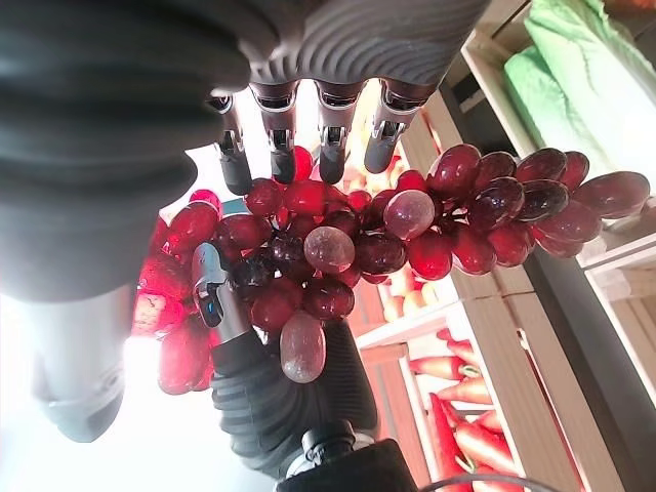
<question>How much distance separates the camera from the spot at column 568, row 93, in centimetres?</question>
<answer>42.6 centimetres</answer>
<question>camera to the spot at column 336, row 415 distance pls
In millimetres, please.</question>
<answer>170 millimetres</answer>
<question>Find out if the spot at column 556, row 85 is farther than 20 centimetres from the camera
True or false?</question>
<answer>true</answer>
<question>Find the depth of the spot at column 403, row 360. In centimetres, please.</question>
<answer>69.6 centimetres</answer>
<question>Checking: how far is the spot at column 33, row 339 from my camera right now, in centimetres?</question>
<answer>6.4 centimetres</answer>
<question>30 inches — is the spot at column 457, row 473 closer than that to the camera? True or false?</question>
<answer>true</answer>
